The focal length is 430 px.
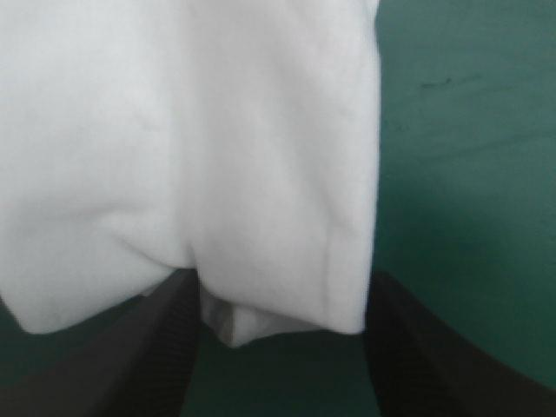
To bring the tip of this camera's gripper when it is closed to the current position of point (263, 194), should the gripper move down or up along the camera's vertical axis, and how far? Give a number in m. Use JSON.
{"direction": "up", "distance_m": 0.031}

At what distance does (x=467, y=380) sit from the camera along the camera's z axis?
70 millimetres

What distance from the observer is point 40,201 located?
112mm

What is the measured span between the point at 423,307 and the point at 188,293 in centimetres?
5.6

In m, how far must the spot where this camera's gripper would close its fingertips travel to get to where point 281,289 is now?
0.01

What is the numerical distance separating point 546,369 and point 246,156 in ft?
0.33

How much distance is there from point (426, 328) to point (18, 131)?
0.11 meters

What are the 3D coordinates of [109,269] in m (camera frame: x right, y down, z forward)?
(-0.046, 0.022, 0.119)

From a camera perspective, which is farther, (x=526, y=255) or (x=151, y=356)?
(x=526, y=255)

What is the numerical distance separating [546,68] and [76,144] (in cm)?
11.2

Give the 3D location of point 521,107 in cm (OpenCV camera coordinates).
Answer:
(5.5, -1.8, 9.7)

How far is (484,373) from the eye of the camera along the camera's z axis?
0.07 metres

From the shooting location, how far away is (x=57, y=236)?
0.12 m

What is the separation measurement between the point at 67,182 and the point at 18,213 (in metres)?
0.01

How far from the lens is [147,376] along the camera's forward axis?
0.08m

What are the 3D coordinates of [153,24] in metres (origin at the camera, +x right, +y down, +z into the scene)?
(-0.030, -0.039, 0.103)

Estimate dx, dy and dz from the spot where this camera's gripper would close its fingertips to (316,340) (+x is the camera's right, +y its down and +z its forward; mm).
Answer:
(10, 12, 2)

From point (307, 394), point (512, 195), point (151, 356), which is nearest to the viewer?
point (151, 356)

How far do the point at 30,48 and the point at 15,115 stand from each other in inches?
0.67

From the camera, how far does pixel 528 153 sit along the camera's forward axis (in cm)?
9.9

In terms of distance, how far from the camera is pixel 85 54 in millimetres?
104

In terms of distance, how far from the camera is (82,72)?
0.346 ft

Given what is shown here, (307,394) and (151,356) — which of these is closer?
(151,356)

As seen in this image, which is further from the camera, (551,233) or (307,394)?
(307,394)

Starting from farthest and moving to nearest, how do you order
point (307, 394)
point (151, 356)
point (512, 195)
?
point (307, 394), point (512, 195), point (151, 356)

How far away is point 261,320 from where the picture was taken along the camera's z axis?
11.9cm

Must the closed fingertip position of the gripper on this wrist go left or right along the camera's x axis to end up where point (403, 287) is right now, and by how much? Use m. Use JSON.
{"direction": "right", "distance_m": 0.030}
